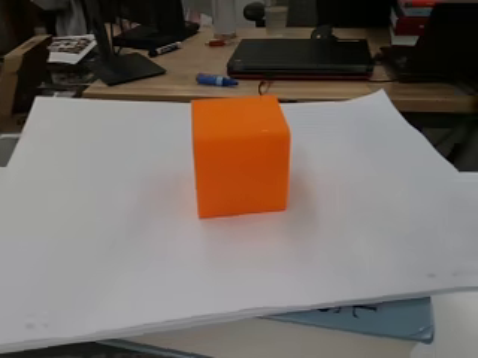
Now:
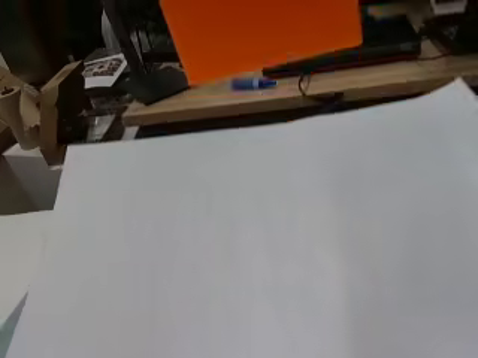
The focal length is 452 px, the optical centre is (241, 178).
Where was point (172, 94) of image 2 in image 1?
[136, 79]
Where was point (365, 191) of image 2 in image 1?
hidden
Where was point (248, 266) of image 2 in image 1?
[184, 203]
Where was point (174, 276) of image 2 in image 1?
[120, 205]
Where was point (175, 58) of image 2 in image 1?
[145, 47]
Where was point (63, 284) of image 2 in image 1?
[21, 201]
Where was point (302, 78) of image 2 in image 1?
[262, 82]
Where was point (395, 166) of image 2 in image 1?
[315, 145]
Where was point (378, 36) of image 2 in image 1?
[337, 55]
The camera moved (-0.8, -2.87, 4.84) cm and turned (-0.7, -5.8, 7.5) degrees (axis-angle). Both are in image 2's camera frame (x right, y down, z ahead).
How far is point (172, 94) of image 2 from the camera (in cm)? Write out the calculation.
Match in image 1: (136, 79)
Lens distortion: small
Without the rotation = (136, 79) rotated by (0.7, 5.8, -7.5) degrees = (171, 87)
Disparity in y = 87 - 94 = -7 px, too small to triangulate
Estimated depth ~ 116.3 cm
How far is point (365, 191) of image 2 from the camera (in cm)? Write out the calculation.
Match in image 1: hidden, so can't triangulate
Estimated depth ~ 24.9 cm
